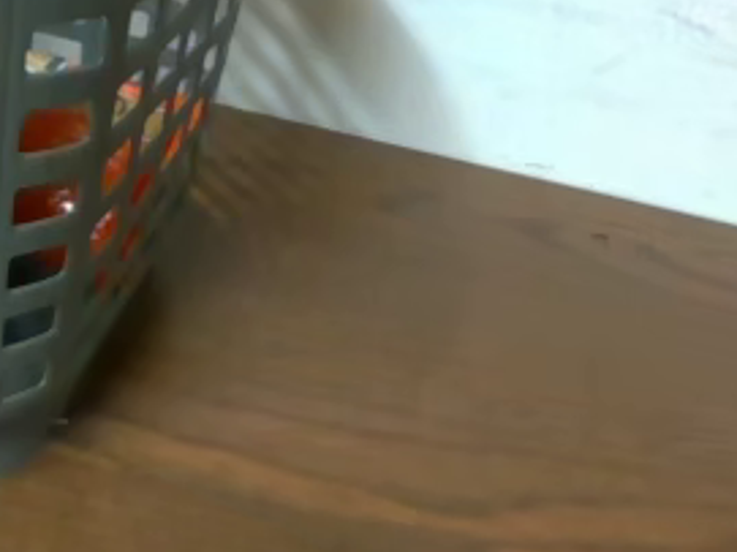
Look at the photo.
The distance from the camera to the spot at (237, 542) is 30.3 cm.
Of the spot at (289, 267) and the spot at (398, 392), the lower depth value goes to the spot at (398, 392).
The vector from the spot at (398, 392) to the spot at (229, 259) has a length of 12.2 cm.
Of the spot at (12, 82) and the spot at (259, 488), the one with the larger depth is the spot at (259, 488).
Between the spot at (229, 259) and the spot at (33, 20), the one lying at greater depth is the spot at (229, 259).
